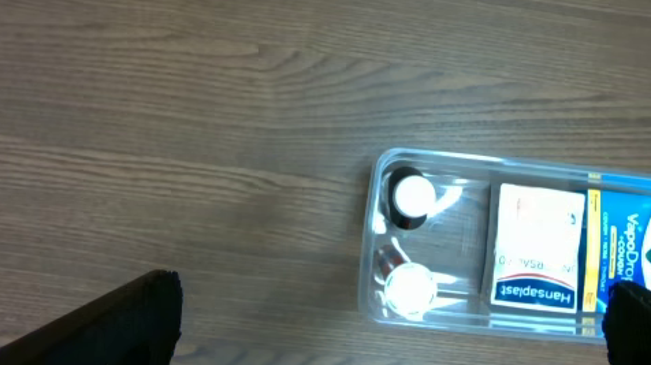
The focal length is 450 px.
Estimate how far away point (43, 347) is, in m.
0.061
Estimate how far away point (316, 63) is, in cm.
44.4
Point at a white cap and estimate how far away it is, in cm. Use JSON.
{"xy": [415, 190], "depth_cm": 31.9}
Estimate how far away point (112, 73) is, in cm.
42.0
